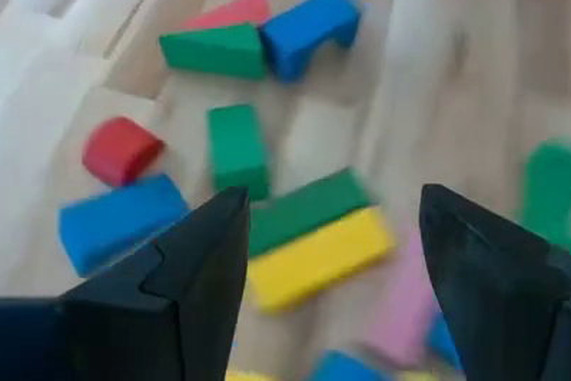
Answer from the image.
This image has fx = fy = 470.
1. Does the red block located at (125, 146) stay within the width that fits between gripper fingers opened to 65 mm?
Yes
2. Which direction on screen, down or up, brings the blue block located at (112, 221) to the red block located at (125, 146)?
Up
